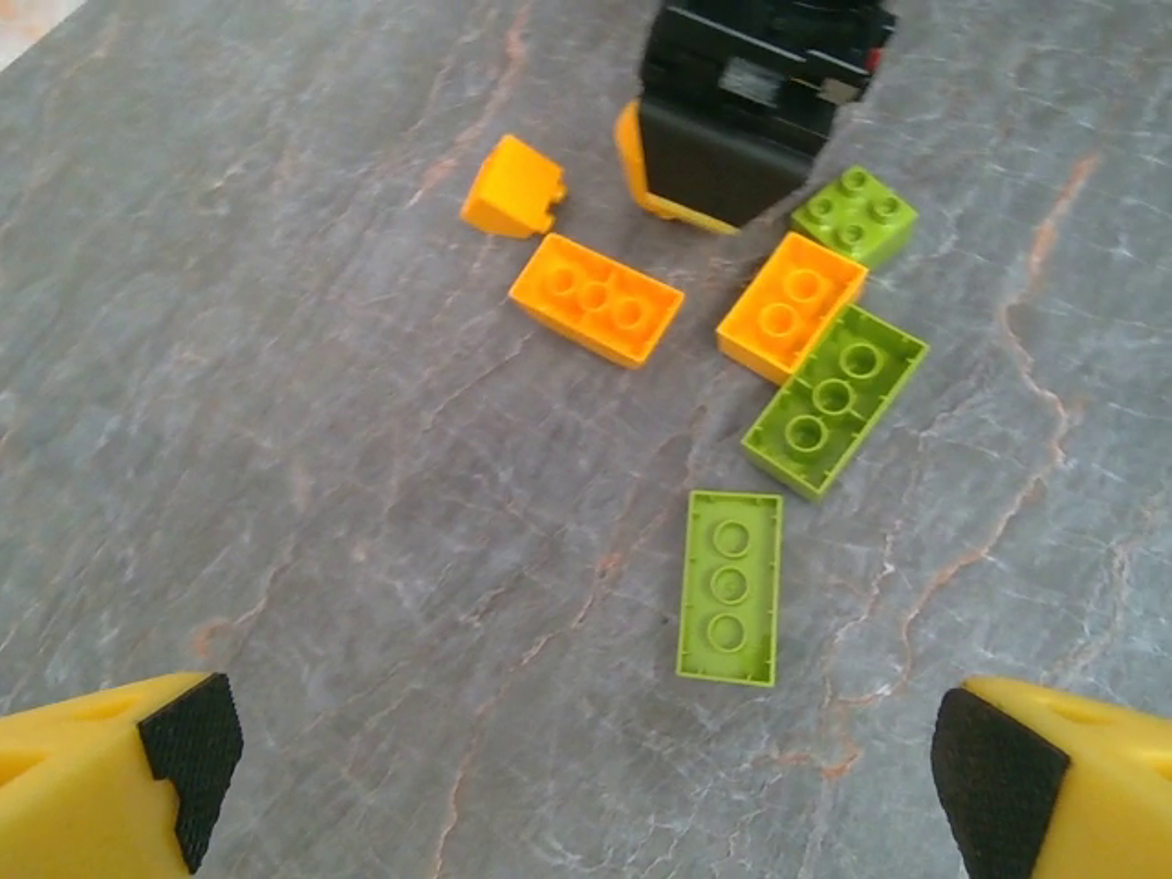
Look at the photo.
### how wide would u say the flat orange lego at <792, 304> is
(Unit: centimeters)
3.1 centimeters

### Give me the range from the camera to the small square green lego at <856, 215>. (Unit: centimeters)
26.6 centimeters

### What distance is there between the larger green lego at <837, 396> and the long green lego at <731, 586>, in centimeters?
7.7 centimeters

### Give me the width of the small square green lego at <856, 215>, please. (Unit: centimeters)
3.7 centimeters

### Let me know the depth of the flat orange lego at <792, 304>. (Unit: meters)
0.260 meters

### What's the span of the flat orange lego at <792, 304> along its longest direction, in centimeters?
5.1 centimeters

